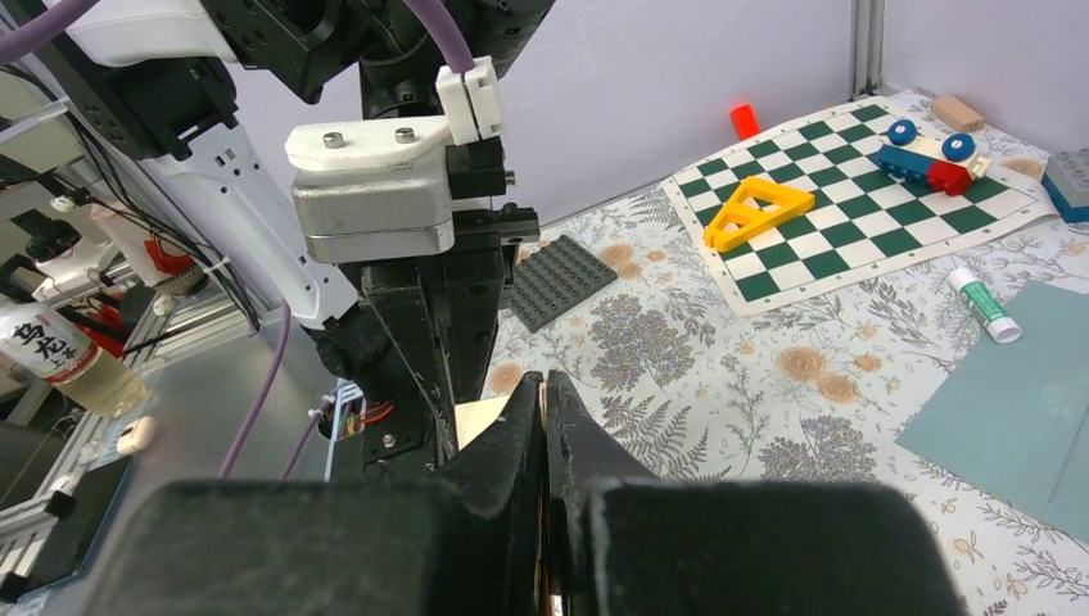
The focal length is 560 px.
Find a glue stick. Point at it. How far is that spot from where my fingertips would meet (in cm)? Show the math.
Where the fingertips would meet: at (546, 382), depth ≈ 14.9 cm
Glue stick: at (985, 307), depth ≈ 47.0 cm
Forward = object depth − fingertip depth = 47.0 − 14.9 = 32.1 cm
Right of the fingertips ≈ 37.4 cm
Down from the fingertips ≈ -2.4 cm
Straight-line distance = √(forward² + right² + down²) = √(32.1² + 37.4² + (-2.4)²) = 49.3 cm
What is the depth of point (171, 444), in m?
0.73
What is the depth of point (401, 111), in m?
0.24
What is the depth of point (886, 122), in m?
0.73
